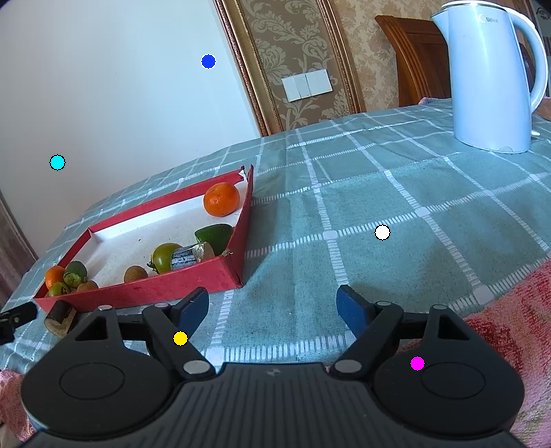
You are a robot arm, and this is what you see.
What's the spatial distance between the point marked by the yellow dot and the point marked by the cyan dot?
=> ~113.8 centimetres
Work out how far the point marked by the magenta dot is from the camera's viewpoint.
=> The point marked by the magenta dot sits about 5.2 centimetres away.
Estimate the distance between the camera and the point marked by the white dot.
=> 20.5 centimetres or so.
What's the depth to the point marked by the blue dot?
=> It's 76.2 centimetres away.
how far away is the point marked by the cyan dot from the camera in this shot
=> 75.1 centimetres from the camera.
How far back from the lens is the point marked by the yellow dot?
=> 6.8 centimetres from the camera.
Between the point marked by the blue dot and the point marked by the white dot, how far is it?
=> It comes to 88.6 centimetres.
